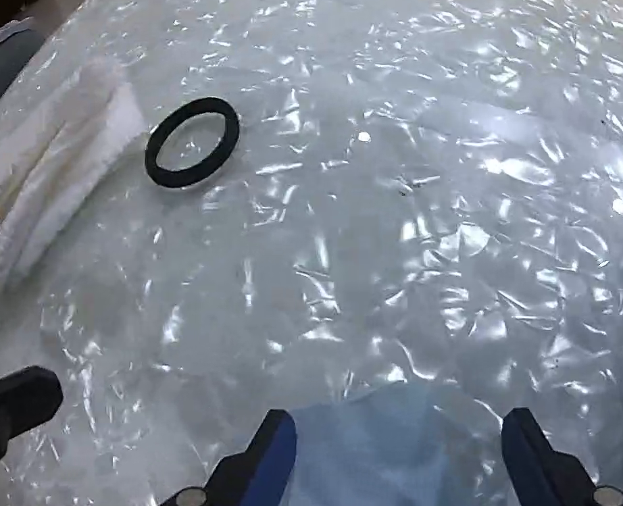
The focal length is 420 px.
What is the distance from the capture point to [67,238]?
0.517 ft

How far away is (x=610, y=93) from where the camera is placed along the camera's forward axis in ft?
0.432

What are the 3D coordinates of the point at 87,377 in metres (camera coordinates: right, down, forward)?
(-0.083, 0.040, 0.129)

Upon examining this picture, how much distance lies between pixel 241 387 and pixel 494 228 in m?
0.089

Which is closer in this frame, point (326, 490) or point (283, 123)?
point (326, 490)

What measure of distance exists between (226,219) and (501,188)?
0.091 meters

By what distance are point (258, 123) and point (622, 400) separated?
0.515 feet

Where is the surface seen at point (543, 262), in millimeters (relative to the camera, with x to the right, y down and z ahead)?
(68, 1, 109)

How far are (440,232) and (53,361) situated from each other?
0.149 metres

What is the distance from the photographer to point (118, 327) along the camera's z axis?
0.436 feet

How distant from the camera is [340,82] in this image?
0.157m

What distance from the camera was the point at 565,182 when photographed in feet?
0.390

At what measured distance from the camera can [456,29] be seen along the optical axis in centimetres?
16.1

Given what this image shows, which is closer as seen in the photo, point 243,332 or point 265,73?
point 243,332

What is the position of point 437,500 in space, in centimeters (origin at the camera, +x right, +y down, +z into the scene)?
(3.0, 6.3, 8.8)

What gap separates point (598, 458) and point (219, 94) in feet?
0.631

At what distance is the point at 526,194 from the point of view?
4.71 inches

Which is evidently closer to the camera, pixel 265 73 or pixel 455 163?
pixel 455 163

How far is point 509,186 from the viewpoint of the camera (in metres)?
0.122

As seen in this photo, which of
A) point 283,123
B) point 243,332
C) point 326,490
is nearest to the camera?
point 326,490

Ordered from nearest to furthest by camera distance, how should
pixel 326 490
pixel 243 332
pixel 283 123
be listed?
pixel 326 490
pixel 243 332
pixel 283 123

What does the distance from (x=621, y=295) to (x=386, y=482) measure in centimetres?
8.9

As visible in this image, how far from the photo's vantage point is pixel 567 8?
16.0 centimetres
